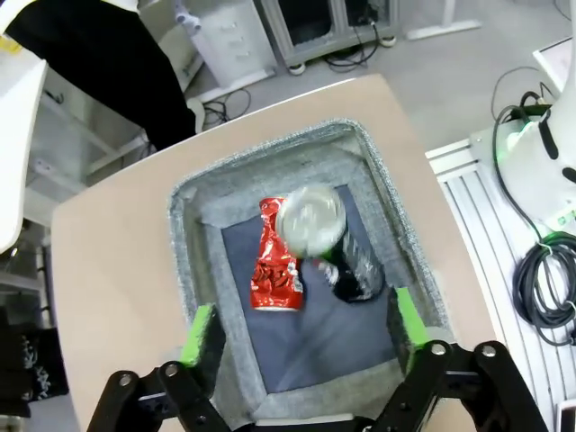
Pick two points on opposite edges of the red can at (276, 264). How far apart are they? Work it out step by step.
Actual size ≈ 11.5 cm
Endpoints: (276, 197), (276, 310)
Apparent size = 310 − 197 = 113 px
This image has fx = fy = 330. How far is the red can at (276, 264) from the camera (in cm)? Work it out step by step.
Distance from the camera = focal length × actual size / apparent size = 330 × 11.5 / 113 = 33.6 cm
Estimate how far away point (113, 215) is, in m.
0.447
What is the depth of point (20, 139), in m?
0.609
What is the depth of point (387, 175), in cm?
28.6
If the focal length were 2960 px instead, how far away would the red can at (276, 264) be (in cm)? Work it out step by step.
Distance from the camera = focal length × actual size / apparent size = 2960 × 11.5 / 113 = 301.2 cm
